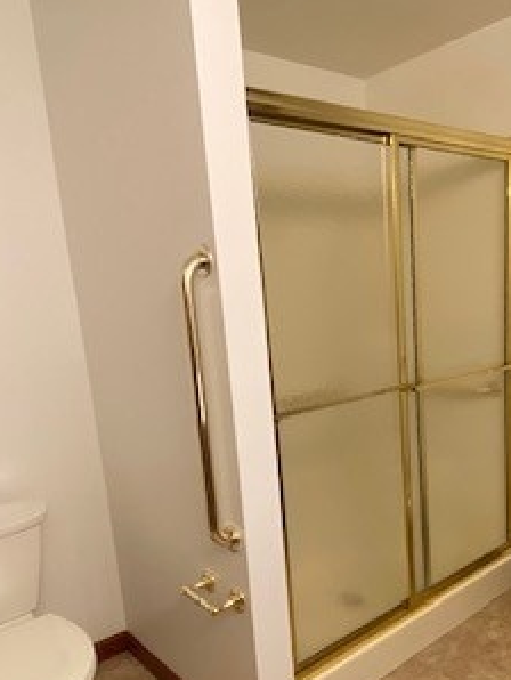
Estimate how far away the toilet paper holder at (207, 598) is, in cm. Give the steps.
Edge pixels: (190, 582), (241, 612)
Physical size ≈ 16.6 cm
Size in pixels = √((241 - 190)² + (612 - 582)²) = 59 px
Focal length ≈ 570 px
Depth = focal length × physical size / size in pixels = 570 × 16.6 / 59 = 160.4 cm
